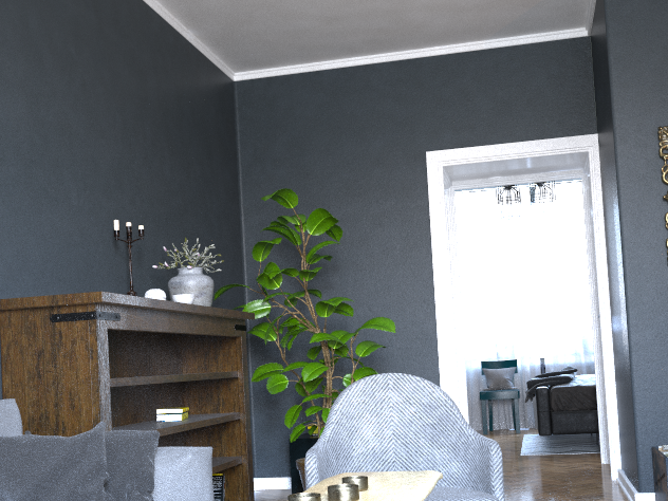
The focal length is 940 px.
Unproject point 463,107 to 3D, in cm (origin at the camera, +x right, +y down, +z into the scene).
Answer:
(89, -98, 653)

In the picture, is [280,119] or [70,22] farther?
[280,119]

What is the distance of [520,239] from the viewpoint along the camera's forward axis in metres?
10.8

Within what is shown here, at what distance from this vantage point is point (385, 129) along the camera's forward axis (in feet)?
21.8

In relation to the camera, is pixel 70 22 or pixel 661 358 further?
pixel 661 358

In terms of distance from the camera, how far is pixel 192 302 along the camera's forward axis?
464 cm

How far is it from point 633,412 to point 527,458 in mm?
2722

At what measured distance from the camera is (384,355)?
6462mm

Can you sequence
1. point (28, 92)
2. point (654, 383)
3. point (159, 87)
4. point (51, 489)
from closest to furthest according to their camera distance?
point (51, 489)
point (28, 92)
point (654, 383)
point (159, 87)

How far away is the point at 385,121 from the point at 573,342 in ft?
16.4

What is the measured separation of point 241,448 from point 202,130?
7.09 ft

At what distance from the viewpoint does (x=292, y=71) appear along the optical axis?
268 inches

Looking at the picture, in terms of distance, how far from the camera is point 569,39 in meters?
6.43

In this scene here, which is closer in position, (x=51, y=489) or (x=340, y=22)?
(x=51, y=489)

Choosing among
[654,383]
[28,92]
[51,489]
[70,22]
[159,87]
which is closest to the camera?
[51,489]

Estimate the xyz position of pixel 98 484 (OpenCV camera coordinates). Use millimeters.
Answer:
(-697, 693, 2724)

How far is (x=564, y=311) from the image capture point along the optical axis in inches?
418

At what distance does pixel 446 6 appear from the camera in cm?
587

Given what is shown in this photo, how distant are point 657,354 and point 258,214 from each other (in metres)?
2.99

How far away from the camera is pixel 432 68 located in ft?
21.7

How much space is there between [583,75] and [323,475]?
165 inches

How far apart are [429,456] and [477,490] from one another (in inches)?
10.3

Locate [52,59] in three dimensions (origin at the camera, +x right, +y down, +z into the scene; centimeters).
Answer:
(-126, -85, 424)
